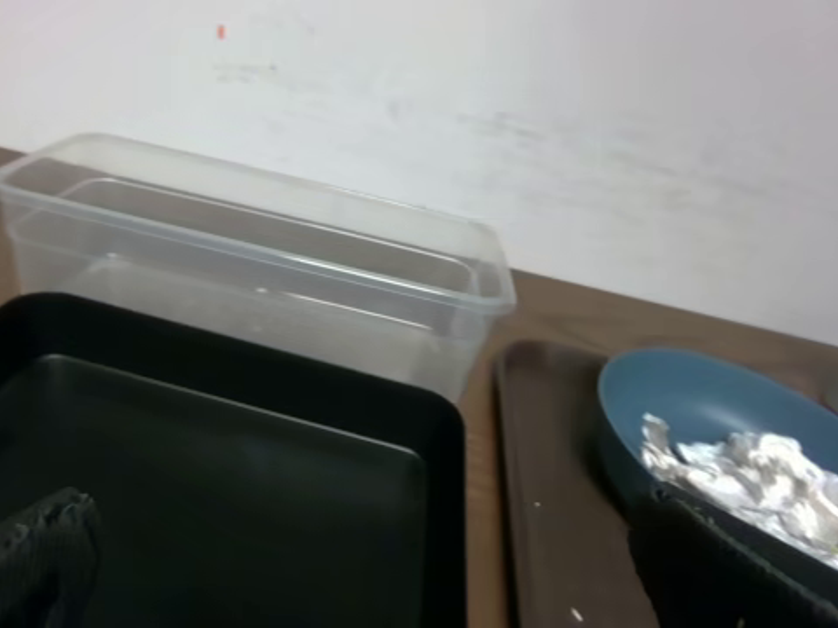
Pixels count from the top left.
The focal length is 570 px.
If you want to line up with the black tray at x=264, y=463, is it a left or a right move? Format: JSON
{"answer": "left"}
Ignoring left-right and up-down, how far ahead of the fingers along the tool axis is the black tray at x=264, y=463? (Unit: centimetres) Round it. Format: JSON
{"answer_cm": 18}
